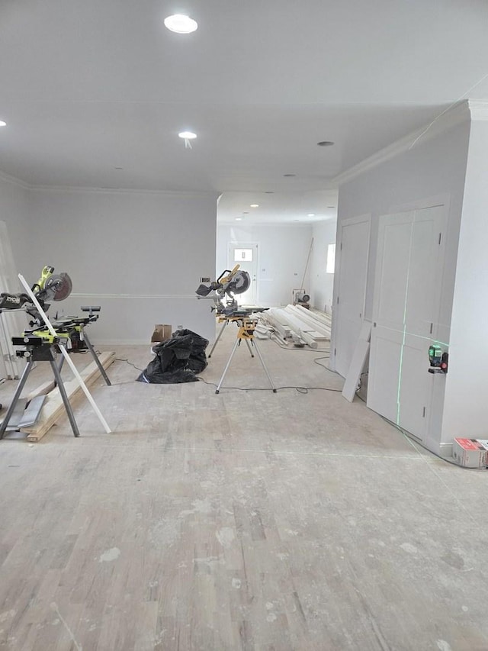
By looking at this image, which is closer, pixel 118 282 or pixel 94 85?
pixel 94 85

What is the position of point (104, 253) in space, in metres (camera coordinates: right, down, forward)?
(-2.27, -1.16, 6.79)

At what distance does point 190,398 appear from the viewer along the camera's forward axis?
4.39 metres

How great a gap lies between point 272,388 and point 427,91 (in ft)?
10.3

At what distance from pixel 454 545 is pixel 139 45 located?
2960mm

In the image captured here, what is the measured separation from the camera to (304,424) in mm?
3750

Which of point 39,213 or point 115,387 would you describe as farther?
point 39,213

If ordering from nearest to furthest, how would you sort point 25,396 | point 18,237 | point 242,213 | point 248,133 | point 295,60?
point 295,60
point 248,133
point 25,396
point 18,237
point 242,213

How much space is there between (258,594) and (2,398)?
3.51m

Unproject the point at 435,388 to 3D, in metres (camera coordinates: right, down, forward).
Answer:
(1.49, 0.49, 3.24)

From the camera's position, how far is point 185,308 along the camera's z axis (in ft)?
23.1

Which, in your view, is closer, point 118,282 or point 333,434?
point 333,434

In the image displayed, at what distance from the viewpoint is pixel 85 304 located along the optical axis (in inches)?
270

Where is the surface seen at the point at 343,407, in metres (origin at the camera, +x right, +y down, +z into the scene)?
(1.00, 0.83, 4.21)

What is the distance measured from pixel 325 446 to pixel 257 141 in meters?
2.63

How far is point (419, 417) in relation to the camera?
3457mm

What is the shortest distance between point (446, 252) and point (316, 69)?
1.61 metres

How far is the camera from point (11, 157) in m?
4.50

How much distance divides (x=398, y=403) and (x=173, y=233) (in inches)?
180

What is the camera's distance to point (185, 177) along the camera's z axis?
544 cm

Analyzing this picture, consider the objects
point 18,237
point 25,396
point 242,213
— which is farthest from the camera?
point 242,213

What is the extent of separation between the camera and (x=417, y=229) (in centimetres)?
345

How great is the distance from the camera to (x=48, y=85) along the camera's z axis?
254 centimetres
